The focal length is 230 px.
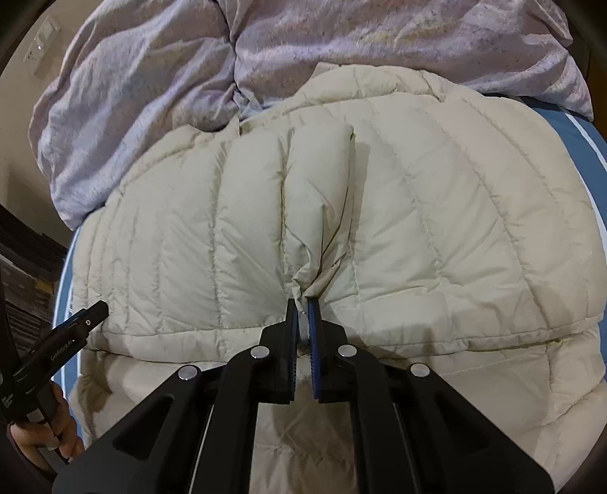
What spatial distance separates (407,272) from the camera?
0.360 ft

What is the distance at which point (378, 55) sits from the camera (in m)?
0.165

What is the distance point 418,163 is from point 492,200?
50mm

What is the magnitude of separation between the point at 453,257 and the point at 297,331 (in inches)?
3.32

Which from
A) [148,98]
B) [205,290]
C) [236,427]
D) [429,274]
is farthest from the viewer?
[148,98]

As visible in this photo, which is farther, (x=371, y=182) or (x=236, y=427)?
(x=371, y=182)

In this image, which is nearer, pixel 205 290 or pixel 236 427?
pixel 236 427

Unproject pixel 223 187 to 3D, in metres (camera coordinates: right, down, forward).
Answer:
(-0.054, -0.042, 0.151)

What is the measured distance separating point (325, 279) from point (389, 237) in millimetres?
40

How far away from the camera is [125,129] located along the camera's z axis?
253 millimetres

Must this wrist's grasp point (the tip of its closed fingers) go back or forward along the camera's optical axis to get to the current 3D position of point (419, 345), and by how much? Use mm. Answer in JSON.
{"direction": "back", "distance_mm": 37}

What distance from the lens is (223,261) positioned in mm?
130

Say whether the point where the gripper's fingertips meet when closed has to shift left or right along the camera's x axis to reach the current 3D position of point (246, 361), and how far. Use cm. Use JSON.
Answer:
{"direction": "left", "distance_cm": 2.0}

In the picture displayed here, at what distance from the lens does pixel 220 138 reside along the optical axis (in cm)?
20.5

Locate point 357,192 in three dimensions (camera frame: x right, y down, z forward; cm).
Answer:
(3.3, -3.2, 13.1)

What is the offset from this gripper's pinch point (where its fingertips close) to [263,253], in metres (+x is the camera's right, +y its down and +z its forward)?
(-0.022, -0.033, -0.006)

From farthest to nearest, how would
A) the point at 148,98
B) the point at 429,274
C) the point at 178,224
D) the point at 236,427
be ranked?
the point at 148,98 → the point at 178,224 → the point at 429,274 → the point at 236,427

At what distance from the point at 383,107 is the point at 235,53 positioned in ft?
0.697

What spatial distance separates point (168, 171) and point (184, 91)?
12.4cm

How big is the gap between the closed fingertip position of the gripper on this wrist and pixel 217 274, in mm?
55

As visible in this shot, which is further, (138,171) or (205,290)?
(138,171)

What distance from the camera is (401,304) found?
0.106 metres

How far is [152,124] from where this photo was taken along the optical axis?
238 mm

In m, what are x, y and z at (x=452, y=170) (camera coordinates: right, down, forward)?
(0.088, -0.045, 0.110)

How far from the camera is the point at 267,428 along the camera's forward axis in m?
0.091

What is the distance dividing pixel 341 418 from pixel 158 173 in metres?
0.276

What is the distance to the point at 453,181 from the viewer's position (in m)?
0.108
